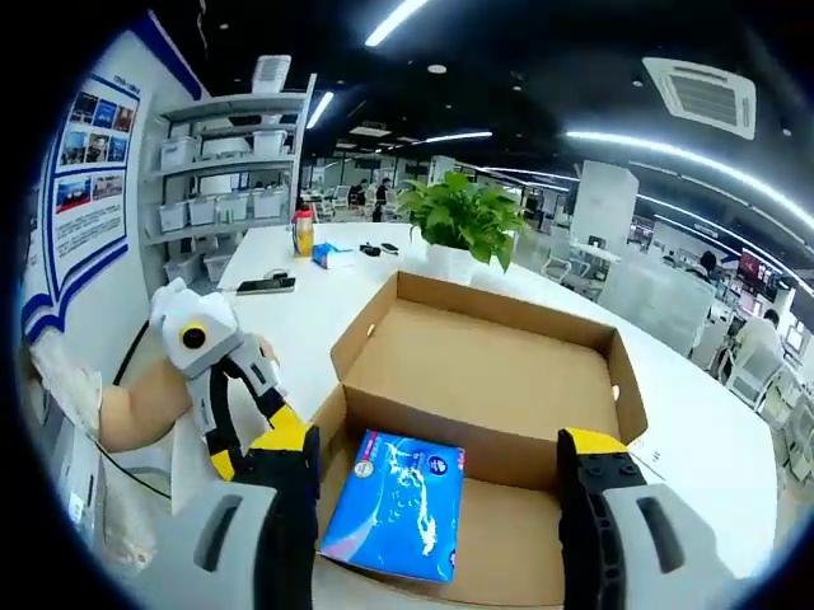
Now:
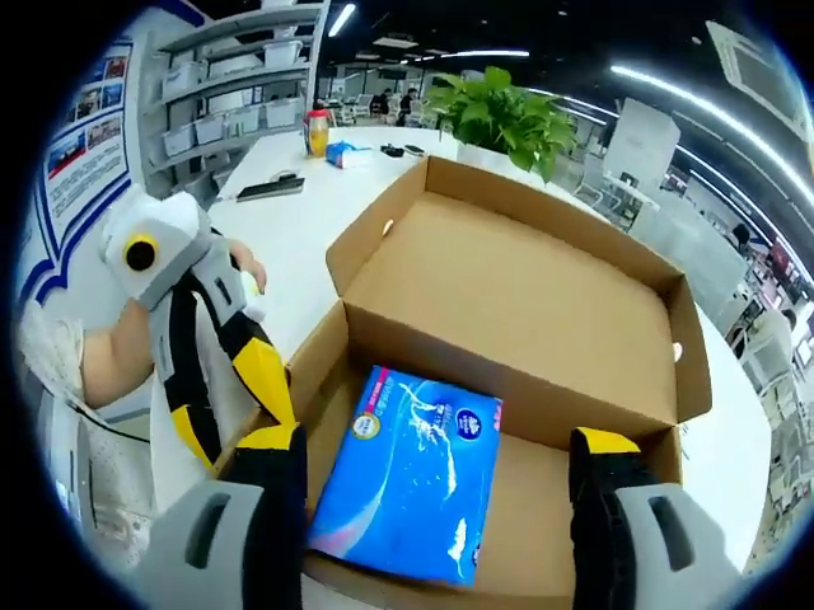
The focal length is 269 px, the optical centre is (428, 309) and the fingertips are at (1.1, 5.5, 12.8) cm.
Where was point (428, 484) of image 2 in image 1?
[410, 505]
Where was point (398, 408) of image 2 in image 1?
[385, 457]
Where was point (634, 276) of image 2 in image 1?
[570, 341]
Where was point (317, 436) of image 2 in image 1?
[326, 482]
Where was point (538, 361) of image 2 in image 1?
[489, 415]
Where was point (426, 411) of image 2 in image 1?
[405, 457]
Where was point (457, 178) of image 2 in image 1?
[421, 287]
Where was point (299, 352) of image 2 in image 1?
[312, 420]
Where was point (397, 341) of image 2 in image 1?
[382, 411]
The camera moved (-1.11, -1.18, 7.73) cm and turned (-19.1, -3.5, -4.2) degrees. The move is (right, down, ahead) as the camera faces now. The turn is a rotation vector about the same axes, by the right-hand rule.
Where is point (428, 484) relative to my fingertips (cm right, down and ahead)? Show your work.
In image 1: (410, 505)
Lens distortion: too large to triangulate
Estimated depth: about 13.0 cm
Right of the camera: about 0.0 cm
Down from the camera: about 10.0 cm
Offset = (right, down, depth) - fingertips = (0.0, 10.0, 13.0) - (1.1, 5.5, 12.8) = (-1.1, 4.5, 0.2) cm
If I closed now, would that point be between the fingertips? no
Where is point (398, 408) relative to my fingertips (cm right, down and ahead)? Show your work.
In image 1: (385, 457)
Lens distortion: too large to triangulate
Estimated depth: about 16.0 cm
Right of the camera: about -1.9 cm
Down from the camera: about 6.2 cm
Offset = (right, down, depth) - fingertips = (-1.9, 6.2, 16.0) - (1.1, 5.5, 12.8) = (-3.0, 0.7, 3.2) cm
If I closed now, would that point be between the fingertips? no
